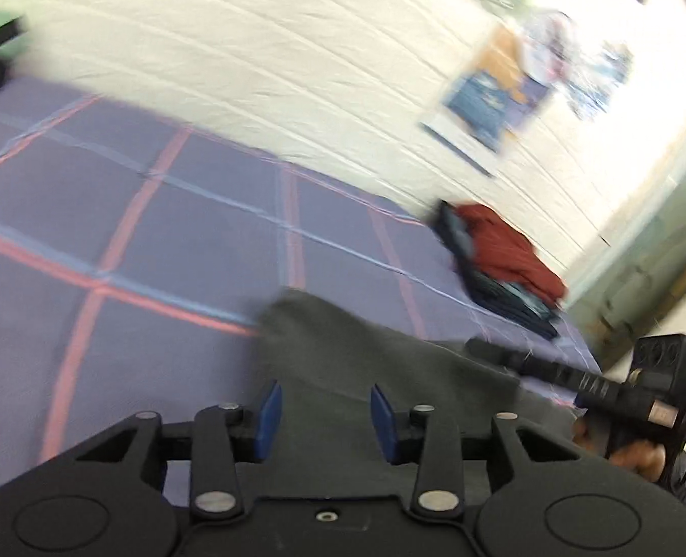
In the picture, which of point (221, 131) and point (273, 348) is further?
point (221, 131)

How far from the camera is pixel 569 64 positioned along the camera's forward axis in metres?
0.566

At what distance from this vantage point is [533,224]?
0.834 metres

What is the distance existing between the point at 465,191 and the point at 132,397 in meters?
0.715

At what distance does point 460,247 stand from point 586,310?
0.823 meters

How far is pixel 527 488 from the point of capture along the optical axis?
57mm

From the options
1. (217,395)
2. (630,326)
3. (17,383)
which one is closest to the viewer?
(17,383)

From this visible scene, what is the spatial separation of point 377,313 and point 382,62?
41.7cm

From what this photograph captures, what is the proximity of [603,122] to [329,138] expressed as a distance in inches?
25.34

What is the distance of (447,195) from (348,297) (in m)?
0.459

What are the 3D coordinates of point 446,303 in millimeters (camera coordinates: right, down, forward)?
(142, 33, 502)

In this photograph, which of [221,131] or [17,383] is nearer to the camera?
[17,383]

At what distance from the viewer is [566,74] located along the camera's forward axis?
1.909 ft

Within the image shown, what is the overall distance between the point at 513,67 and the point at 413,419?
70.2cm

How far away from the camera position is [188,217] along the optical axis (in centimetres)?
32.2

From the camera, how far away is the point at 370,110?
0.591m

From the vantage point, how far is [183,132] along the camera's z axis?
0.447 meters

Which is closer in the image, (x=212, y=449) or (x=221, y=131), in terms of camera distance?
(x=212, y=449)

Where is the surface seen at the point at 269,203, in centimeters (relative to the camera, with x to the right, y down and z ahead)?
(-8.4, -8.7, 42.5)

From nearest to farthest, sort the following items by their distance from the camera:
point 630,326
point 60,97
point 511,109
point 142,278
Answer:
point 142,278
point 60,97
point 511,109
point 630,326

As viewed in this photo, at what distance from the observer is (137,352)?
198mm

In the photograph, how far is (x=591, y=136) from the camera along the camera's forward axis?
0.691 metres

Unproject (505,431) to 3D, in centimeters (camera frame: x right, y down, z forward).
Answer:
(4.0, 3.6, 8.0)
